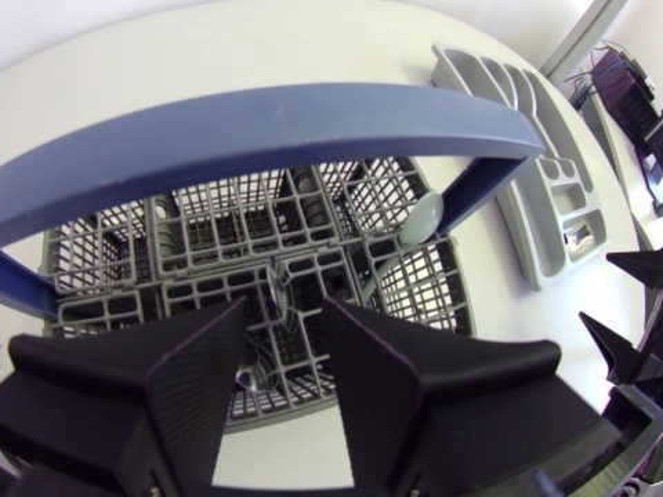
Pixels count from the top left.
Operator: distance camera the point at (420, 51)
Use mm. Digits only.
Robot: 440
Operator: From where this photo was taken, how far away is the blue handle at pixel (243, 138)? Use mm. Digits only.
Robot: 46
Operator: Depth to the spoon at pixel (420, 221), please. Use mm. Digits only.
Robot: 147
